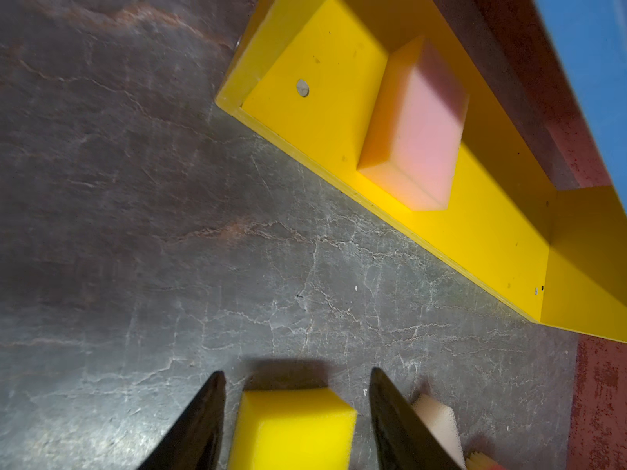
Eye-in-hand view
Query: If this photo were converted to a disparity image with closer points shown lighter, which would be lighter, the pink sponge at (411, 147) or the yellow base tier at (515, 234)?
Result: the pink sponge
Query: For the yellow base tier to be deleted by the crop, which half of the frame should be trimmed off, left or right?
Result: right
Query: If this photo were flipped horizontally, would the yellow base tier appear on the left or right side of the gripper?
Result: left
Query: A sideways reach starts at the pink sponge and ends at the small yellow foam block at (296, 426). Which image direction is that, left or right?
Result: left
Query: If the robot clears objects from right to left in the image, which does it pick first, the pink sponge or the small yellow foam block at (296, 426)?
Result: the pink sponge
